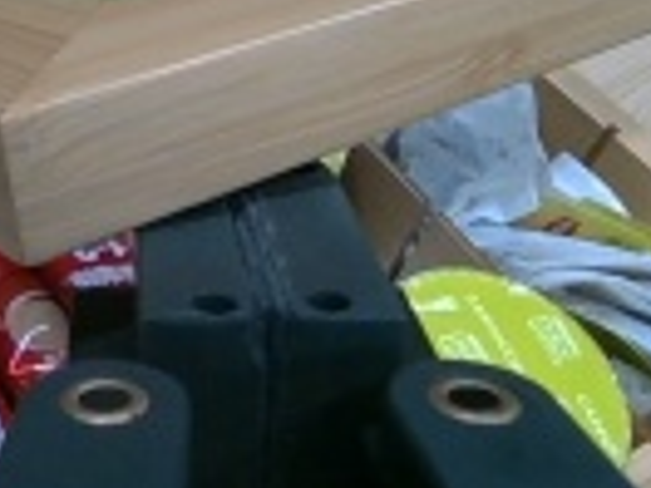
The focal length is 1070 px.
Would you say the yellow-lidded cup at (515, 337) or the surface at (342, 96) is farther from the camera?
The yellow-lidded cup at (515, 337)
Quick one: depth of the surface at (263, 239)?
Approximately 9.1cm
Range to the surface at (51, 451)?
Approximately 6.6cm
Range to the surface at (214, 2)?
Approximately 10.0cm
Guess how far the surface at (155, 258) is from the lens.
Approximately 8.6cm
How far off is the surface at (323, 396) from whoever took this picture?
Approximately 8.1cm
Estimate, in the real 3D scene, the distance from the surface at (342, 96) to the yellow-lidded cup at (515, 337).
Approximately 13.4cm
